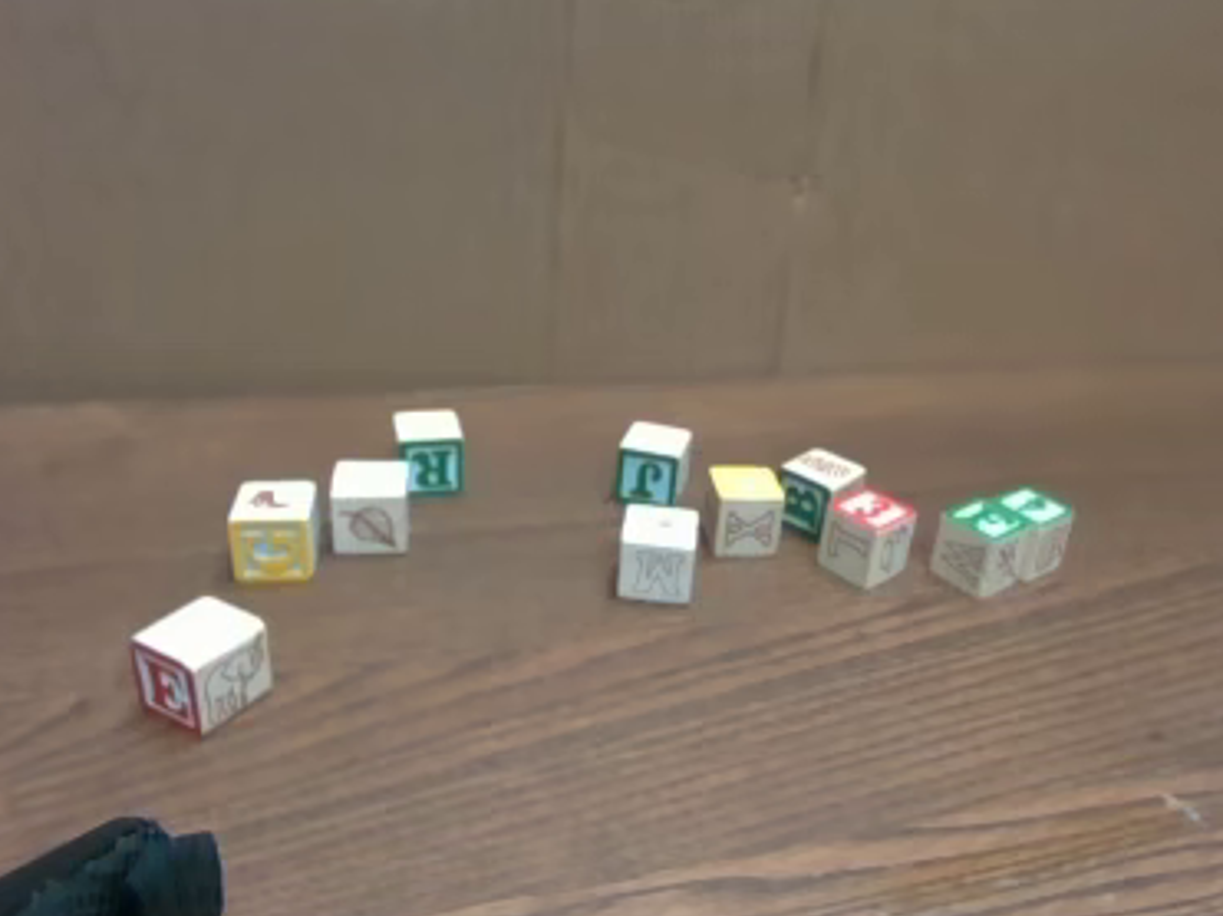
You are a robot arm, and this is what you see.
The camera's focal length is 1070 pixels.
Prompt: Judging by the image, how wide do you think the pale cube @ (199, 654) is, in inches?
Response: Approx. 1.7 in

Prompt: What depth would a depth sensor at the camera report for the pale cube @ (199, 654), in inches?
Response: Approx. 13.3 in

